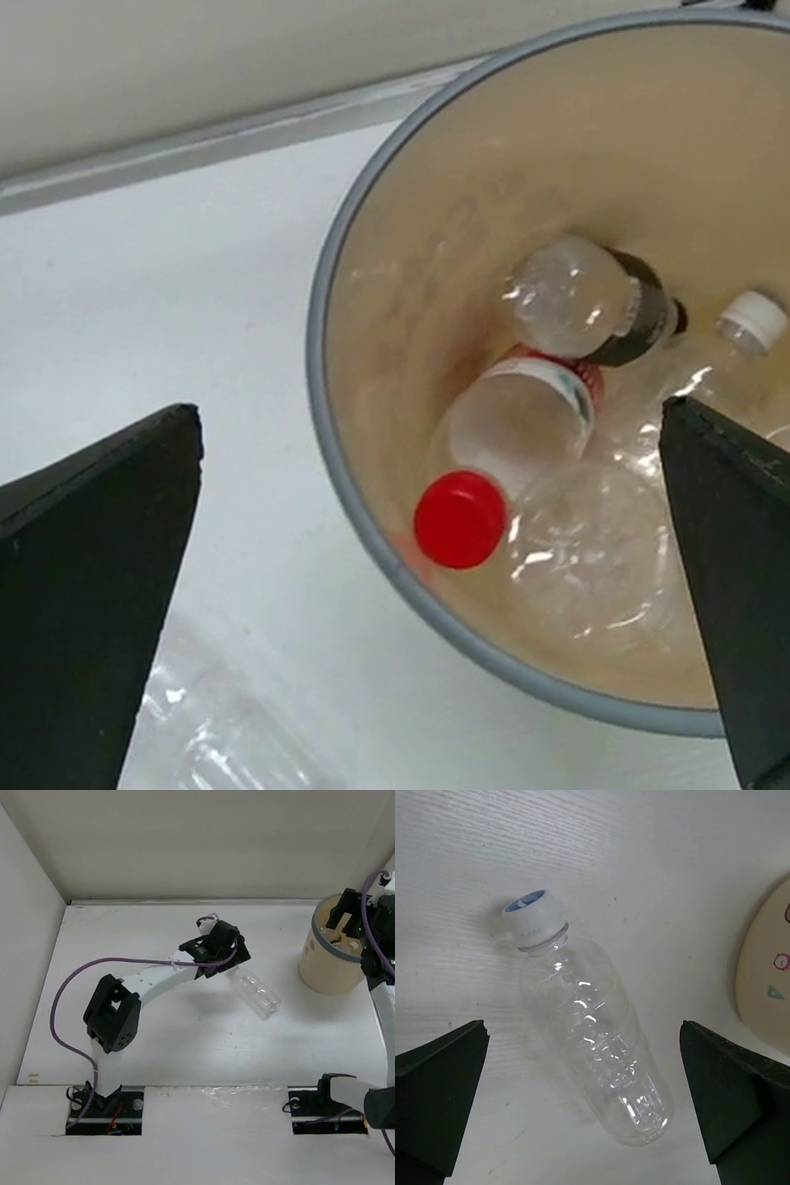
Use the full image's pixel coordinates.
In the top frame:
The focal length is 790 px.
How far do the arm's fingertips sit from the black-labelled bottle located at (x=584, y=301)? ~233 mm
